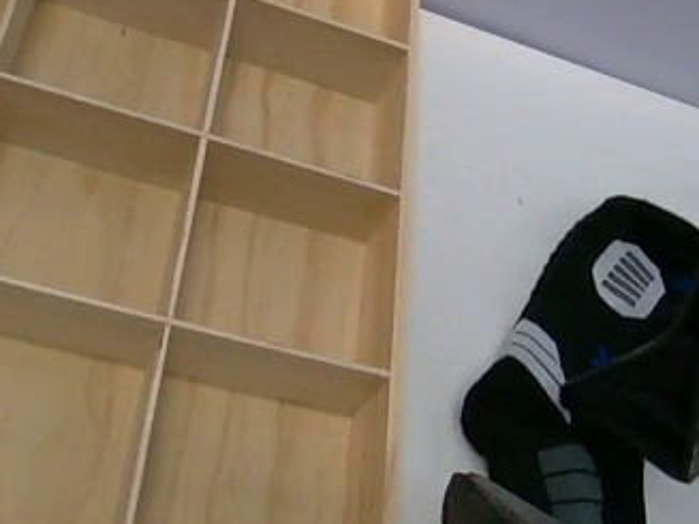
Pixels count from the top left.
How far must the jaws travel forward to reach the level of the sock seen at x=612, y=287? Around 0.283m.
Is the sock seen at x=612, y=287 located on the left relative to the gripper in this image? No.
